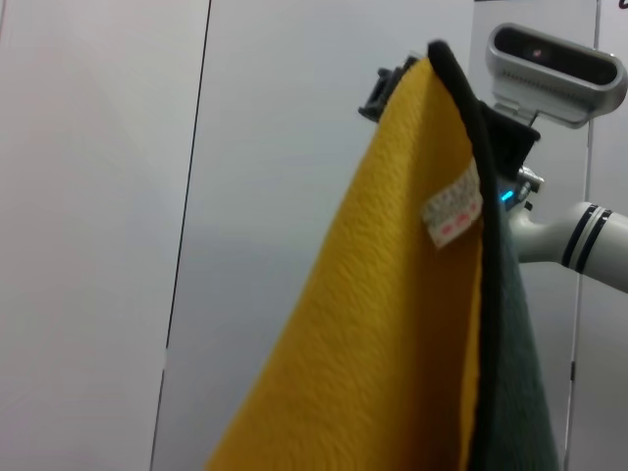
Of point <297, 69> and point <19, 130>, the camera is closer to point <19, 130>.
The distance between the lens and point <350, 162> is 84.4 centimeters.
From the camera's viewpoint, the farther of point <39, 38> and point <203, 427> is point <203, 427>.
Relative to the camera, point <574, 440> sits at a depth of 131.2 centimeters.
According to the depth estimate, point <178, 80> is 81.6 centimeters from the camera.
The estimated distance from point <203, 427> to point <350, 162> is 41.7 centimeters.
